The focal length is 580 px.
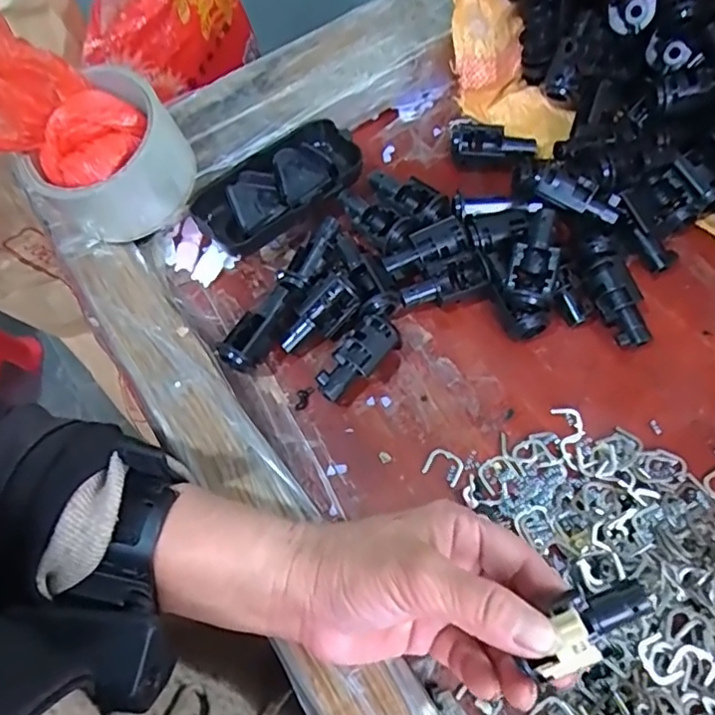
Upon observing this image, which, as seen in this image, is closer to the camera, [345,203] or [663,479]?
[663,479]

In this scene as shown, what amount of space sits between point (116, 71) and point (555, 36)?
0.925 ft

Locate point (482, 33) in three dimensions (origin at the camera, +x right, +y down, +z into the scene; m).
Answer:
(0.081, -0.211, 0.375)

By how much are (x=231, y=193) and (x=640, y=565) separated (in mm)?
305

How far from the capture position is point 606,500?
291 millimetres

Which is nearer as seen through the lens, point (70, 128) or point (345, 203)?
point (70, 128)

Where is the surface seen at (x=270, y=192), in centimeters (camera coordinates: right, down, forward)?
(-5.6, -10.6, 37.1)

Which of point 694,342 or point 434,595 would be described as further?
point 694,342

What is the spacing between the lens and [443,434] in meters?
0.31

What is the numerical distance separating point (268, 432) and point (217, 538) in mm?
89

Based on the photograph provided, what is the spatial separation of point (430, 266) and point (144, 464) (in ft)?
0.63

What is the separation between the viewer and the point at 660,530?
11.04 inches

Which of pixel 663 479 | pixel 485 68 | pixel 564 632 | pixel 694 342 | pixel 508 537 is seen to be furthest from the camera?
pixel 485 68

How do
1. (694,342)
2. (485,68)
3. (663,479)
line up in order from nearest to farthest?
(663,479), (694,342), (485,68)

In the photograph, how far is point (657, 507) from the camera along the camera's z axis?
287mm

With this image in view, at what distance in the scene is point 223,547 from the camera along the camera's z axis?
0.23 metres

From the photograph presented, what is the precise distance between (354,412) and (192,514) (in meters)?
0.11

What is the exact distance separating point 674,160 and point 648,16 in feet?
0.29

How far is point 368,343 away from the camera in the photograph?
0.31 metres

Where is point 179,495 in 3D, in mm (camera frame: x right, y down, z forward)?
(-78, 61, 253)

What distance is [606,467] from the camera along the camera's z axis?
298 millimetres

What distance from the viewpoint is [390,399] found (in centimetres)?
32.1

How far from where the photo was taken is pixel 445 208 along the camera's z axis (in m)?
0.35
